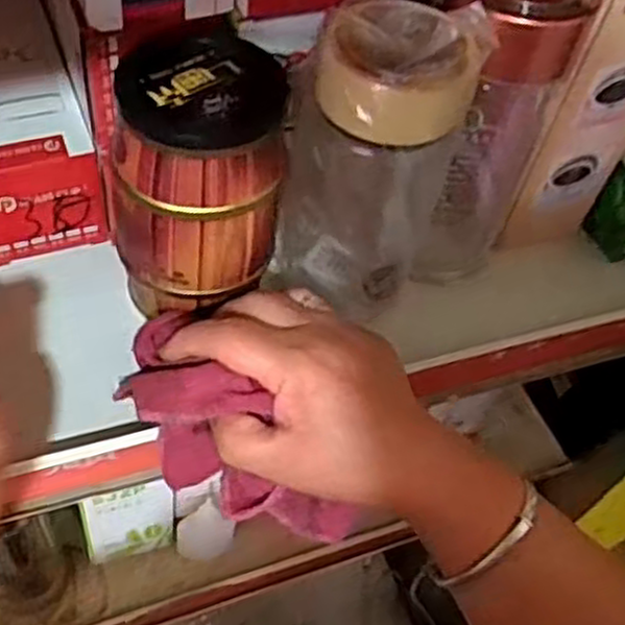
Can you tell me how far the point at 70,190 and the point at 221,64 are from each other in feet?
0.382

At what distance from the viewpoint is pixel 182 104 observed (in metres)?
0.344

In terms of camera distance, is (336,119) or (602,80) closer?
(336,119)

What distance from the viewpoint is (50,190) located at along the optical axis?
42.0cm

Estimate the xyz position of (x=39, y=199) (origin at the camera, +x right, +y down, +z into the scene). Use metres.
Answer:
(-0.147, -0.061, 0.421)

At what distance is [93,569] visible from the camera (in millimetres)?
632

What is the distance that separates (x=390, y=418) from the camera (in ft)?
1.163

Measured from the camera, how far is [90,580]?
627mm

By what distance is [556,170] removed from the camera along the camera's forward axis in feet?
1.512

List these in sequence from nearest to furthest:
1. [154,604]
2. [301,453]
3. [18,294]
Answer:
[301,453] → [18,294] → [154,604]

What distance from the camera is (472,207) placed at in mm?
464

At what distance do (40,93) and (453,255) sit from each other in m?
0.253

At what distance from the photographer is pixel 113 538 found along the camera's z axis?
2.030 feet

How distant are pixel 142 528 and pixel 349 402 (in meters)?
0.339

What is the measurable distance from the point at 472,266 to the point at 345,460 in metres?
0.194

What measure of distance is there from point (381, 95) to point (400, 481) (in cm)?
15.9

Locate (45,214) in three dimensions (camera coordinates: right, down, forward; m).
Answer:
(-0.146, -0.054, 0.429)

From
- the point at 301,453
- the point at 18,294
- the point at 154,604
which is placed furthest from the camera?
the point at 154,604

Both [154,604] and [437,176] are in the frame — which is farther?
[154,604]

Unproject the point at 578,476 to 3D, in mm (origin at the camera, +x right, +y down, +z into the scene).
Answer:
(224, 140, 707)

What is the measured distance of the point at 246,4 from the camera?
37.5cm

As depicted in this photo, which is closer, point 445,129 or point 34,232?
point 445,129

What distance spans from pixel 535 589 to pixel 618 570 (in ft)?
0.112
